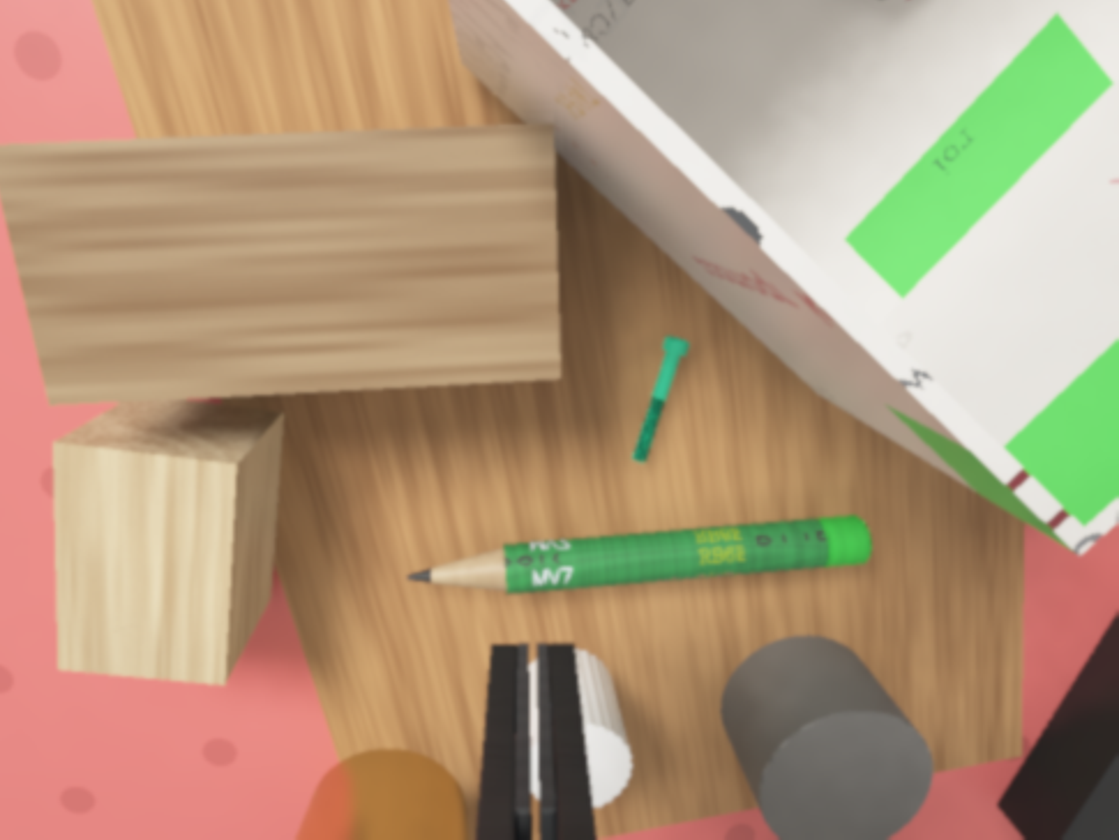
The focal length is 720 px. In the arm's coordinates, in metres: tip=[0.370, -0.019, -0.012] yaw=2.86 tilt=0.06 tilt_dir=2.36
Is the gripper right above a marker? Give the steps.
Marker: at (661, 557)
Where the gripper would land: (513, 488)
Error right in the image ≈ 0.035 m
Error up in the image ≈ -0.015 m
Image right, in the arm's axes = (cos(yaw), sin(yaw)) = (cos(2.86), sin(2.86)) = (-0.961, 0.278)
Image up, in the arm's axes = (-sin(yaw), cos(yaw)) = (-0.278, -0.961)
Move = error right · image right + error up · image up = 0.035 · (-0.961, 0.278) + (-0.015) · (-0.278, -0.961) = (-0.029, 0.024) m
Goal = tip + move = (0.370, -0.019) + (-0.029, 0.024) = (0.341, 0.005) m
Length of the move = √((-0.029)² + 0.024²) = 0.038 m
Lined up (within 0.02 m)? 0.038 ≥ 0.02, so no
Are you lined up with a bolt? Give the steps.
Bolt: at (661, 395)
Where the gripper would land: (513, 488)
Error right in the image ≈ 0.036 m
Error up in the image ≈ 0.025 m
Image right, in the arm's axes = (cos(yaw), sin(yaw)) = (cos(2.86), sin(2.86)) = (-0.961, 0.278)
Image up, in the arm's axes = (-sin(yaw), cos(yaw)) = (-0.278, -0.961)
Move = error right · image right + error up · image up = 0.036 · (-0.961, 0.278) + 0.025 · (-0.278, -0.961) = (-0.042, -0.014) m
Goal = tip + move = (0.370, -0.019) + (-0.042, -0.014) = (0.328, -0.033) m
Length of the move = √((-0.042)² + (-0.014)²) = 0.044 m
Lined up (within 0.02 m)? 0.044 ≥ 0.02, so no
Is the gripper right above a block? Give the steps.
Block: at (164, 538)
Where the gripper would land: (513, 488)
Error right in the image ≈ -0.073 m
Error up in the image ≈ 0.007 m (as if seen from straight overhead; perspective puts the point's pixel below the landing spot)
Image right, in the arm's axes = (cos(yaw), sin(yaw)) = (cos(2.86), sin(2.86)) = (-0.961, 0.278)
Image up, in the arm's axes = (-sin(yaw), cos(yaw)) = (-0.278, -0.961)
Move = error right · image right + error up · image up = -0.073 · (-0.961, 0.278) + 0.007 · (-0.278, -0.961) = (0.068, -0.027) m
Goal = tip + move = (0.370, -0.019) + (0.068, -0.027) = (0.438, -0.046) m
Length of the move = √(0.068² + (-0.027)²) = 0.073 m
Lined up (within 0.02 m)? 0.073 ≥ 0.02, so no
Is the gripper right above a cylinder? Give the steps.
Cylinder: at (824, 744)
Where the gripper would land: (513, 488)
Error right in the image ≈ 0.073 m
Error up in the image ≈ -0.057 m
Image right, in the arm's axes = (cos(yaw), sin(yaw)) = (cos(2.86), sin(2.86)) = (-0.961, 0.278)
Image up, in the arm's axes = (-sin(yaw), cos(yaw)) = (-0.278, -0.961)
Move = error right · image right + error up · image up = 0.073 · (-0.961, 0.278) + (-0.057) · (-0.278, -0.961) = (-0.054, 0.075) m
Goal = tip + move = (0.370, -0.019) + (-0.054, 0.075) = (0.316, 0.056) m
Length of the move = √((-0.054)² + 0.075²) = 0.092 m
Lined up (within 0.02 m)? 0.092 ≥ 0.02, so no
